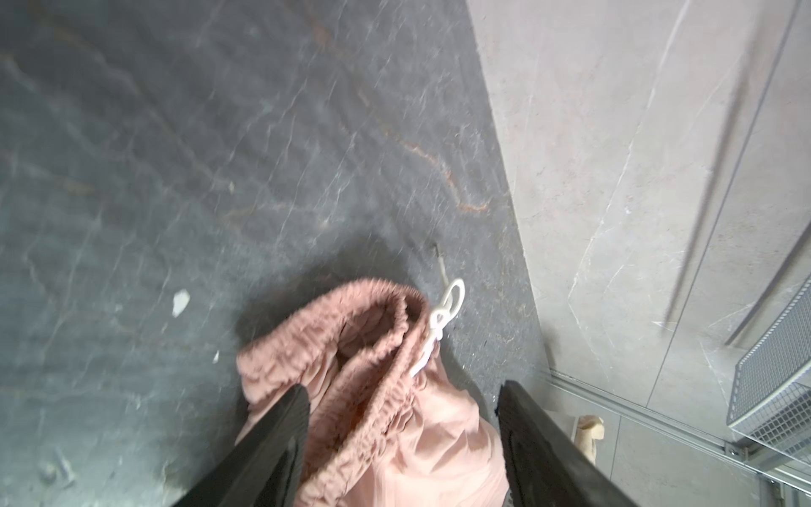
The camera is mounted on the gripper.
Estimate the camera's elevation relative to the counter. 16.2 cm
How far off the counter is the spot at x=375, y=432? 5.7 cm
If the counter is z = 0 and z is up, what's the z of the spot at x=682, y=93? 16.9 cm
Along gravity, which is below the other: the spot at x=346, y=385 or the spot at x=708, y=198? the spot at x=346, y=385
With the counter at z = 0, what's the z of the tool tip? 10.8 cm
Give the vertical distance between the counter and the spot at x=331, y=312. 2.3 cm
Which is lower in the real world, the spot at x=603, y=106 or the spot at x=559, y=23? the spot at x=559, y=23
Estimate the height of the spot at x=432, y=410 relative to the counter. 6.0 cm
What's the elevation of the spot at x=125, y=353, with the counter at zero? 0.0 cm
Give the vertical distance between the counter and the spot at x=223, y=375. 0.0 cm
